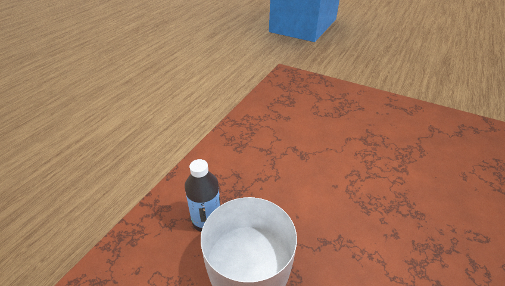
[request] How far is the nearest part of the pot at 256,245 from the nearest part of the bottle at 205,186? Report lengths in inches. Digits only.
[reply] 0.8
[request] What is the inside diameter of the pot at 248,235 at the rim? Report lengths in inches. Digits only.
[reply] 5.9
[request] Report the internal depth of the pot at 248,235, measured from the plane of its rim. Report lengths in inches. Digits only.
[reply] 3.4
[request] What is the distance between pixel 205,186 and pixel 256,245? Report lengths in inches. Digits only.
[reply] 5.9
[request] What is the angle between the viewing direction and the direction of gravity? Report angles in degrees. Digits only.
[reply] 48
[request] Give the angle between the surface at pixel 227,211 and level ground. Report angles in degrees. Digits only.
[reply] 89
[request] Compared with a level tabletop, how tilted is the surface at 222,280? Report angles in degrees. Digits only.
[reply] 89
